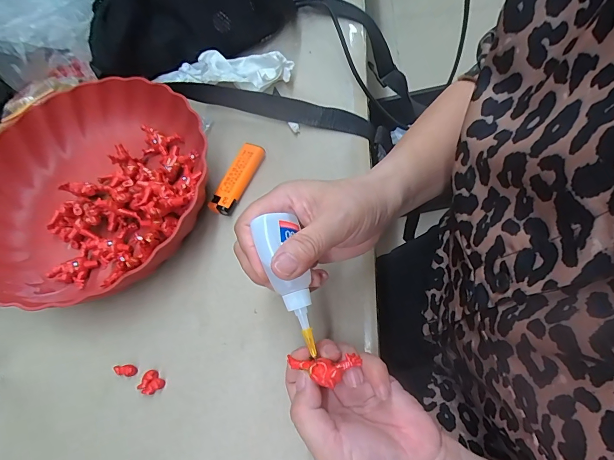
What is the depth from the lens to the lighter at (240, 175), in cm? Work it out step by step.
Edge pixels: (257, 145), (217, 212)
True size parallel to the image plane ~ 7.9 cm
Size in pixels = sqrt((257 - 217)**2 + (212 - 145)**2) = 78 px
Focal length ~ 360 px
Depth = focal length * true size / size in pixels = 360 * 7.9 / 78 = 36.5 cm
